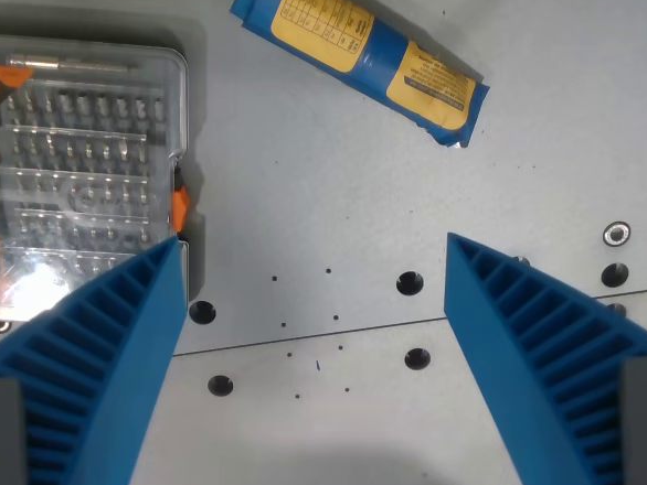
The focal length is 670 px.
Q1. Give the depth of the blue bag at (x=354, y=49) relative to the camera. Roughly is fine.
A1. Roughly 0.35 m.

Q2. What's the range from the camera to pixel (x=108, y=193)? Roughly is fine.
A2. Roughly 0.39 m.

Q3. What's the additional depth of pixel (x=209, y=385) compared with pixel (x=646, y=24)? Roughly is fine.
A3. Roughly 0.10 m.

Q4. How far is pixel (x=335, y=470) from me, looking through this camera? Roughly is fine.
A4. Roughly 0.50 m.

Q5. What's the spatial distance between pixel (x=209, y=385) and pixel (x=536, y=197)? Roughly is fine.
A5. Roughly 0.26 m.

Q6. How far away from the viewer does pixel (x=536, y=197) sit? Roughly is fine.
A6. Roughly 0.42 m.

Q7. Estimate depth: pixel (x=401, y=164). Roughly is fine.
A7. Roughly 0.41 m.

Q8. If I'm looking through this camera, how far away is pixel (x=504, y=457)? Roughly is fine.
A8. Roughly 0.50 m.

